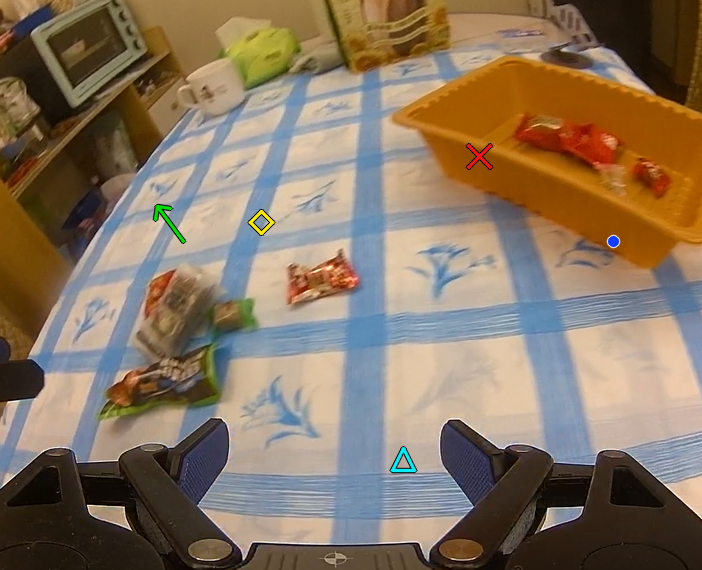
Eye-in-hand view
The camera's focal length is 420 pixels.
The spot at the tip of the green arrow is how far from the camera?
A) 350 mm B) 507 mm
B
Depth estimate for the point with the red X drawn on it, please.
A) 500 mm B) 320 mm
B
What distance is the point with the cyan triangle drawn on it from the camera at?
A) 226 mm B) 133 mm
A
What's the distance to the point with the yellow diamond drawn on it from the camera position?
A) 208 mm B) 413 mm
B
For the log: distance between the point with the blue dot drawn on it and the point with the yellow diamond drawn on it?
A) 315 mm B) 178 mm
A
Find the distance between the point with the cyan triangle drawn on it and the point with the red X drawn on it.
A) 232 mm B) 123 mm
A
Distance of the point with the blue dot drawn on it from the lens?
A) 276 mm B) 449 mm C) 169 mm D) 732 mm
A
